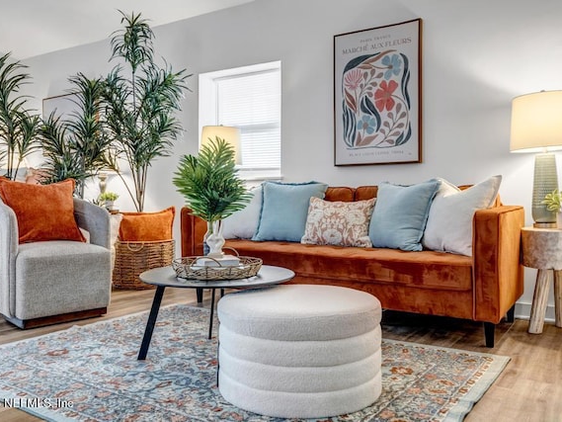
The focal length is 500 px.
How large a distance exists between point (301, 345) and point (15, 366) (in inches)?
54.2

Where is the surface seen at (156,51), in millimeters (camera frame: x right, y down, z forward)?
(-1270, -1622, 5119)

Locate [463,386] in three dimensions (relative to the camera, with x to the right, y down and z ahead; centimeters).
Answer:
(73, 70, 200)

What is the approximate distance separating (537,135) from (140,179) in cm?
364

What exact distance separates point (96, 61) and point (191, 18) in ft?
4.65

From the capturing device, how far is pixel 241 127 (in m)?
4.80

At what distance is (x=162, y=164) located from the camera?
5099mm

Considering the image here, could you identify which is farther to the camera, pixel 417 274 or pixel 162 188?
pixel 162 188

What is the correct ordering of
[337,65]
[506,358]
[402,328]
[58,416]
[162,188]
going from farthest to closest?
[162,188] > [337,65] > [402,328] > [506,358] > [58,416]

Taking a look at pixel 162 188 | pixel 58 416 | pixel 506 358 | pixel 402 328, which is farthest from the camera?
pixel 162 188

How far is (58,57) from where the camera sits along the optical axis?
5967 mm

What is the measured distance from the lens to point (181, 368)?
2.20m

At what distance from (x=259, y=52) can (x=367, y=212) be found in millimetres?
1933

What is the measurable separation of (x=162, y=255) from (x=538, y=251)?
2912 millimetres

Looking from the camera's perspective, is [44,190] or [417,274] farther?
[44,190]

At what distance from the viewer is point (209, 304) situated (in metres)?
3.53

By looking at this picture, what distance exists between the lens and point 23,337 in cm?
271

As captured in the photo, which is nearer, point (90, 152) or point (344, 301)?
point (344, 301)

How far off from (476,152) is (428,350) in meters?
1.58

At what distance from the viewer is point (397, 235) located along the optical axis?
311 centimetres

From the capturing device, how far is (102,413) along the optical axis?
173cm

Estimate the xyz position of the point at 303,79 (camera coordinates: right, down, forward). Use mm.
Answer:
(190, -1099, 4204)

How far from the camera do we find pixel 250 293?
2027 mm
